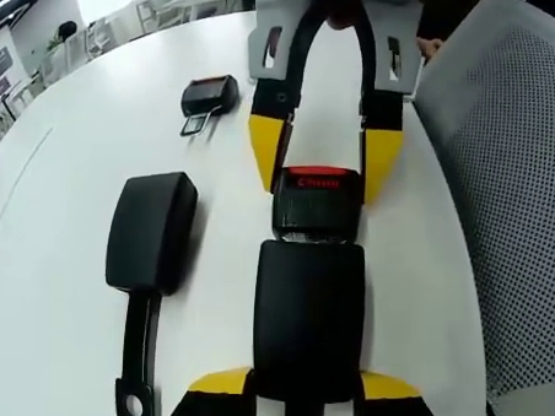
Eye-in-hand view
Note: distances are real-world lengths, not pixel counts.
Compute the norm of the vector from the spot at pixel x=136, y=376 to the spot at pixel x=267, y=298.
Around 3.7 inches.
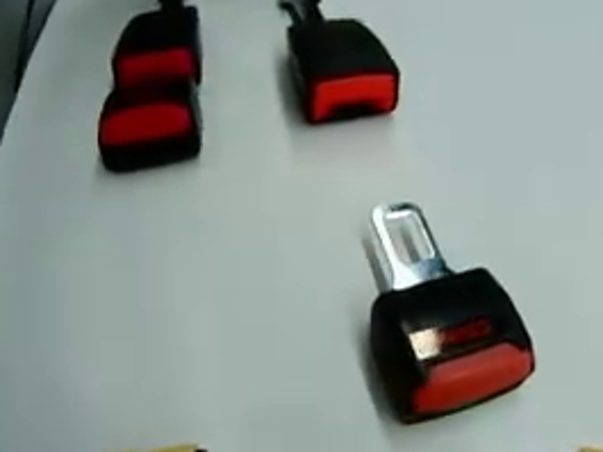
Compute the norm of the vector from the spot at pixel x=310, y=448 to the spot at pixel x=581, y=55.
Around 12.9 inches.
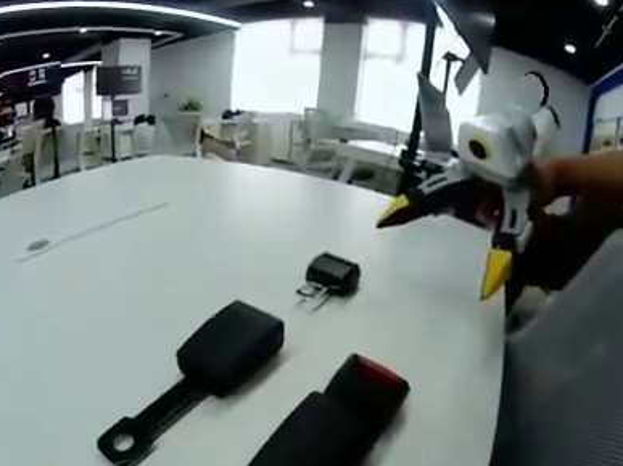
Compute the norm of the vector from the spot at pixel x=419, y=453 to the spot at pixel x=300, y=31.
Around 206.4 inches.
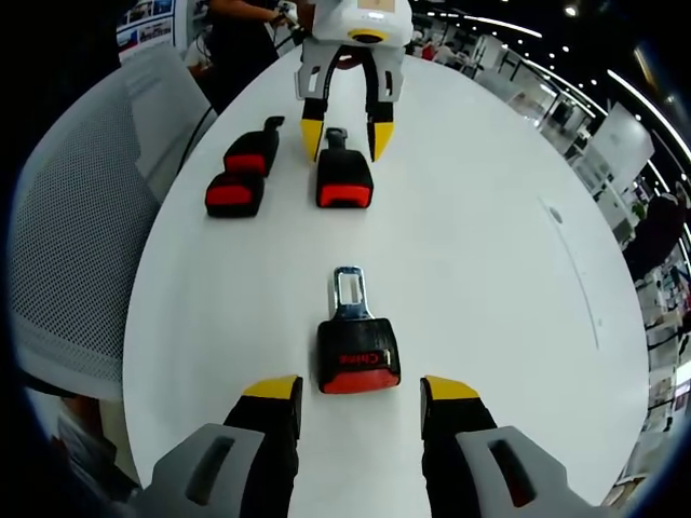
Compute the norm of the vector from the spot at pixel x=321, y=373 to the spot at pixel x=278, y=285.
Around 3.0 inches.
